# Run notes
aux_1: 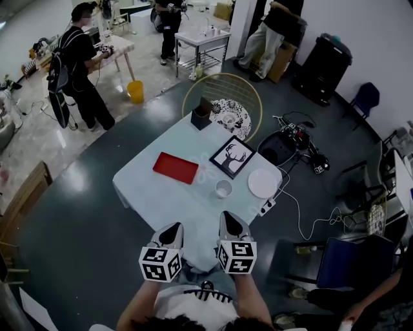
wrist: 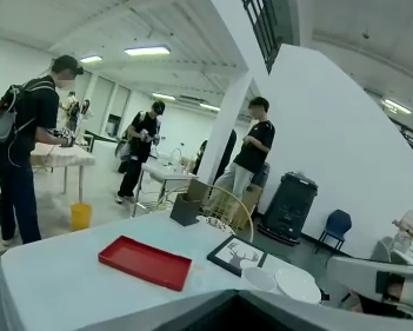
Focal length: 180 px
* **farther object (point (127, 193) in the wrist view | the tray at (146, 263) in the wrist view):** point (127, 193) in the wrist view
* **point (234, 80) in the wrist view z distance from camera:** 9.0 ft
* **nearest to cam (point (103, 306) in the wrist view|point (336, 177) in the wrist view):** point (103, 306) in the wrist view
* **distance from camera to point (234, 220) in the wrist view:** 7.8 ft
